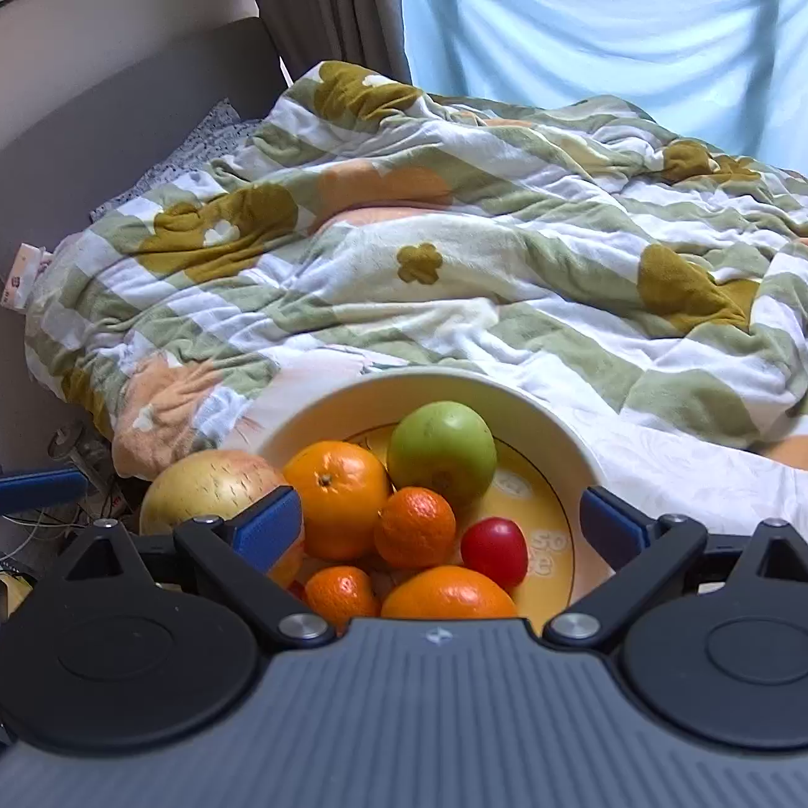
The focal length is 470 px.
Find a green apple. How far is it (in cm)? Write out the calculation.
Location: (444, 450)
Opposite edges: (393, 432), (494, 469)
Size in the image = sqrt((494 - 393)^2 + (469 - 432)^2) = 108 px
Physical size ≈ 4.9 cm
Distance from the camera = focal length * physical size / size in the image = 470 * 4.9 / 108 = 21.3 cm
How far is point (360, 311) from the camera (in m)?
0.607
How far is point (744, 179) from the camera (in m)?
0.685
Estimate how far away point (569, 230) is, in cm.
61.6
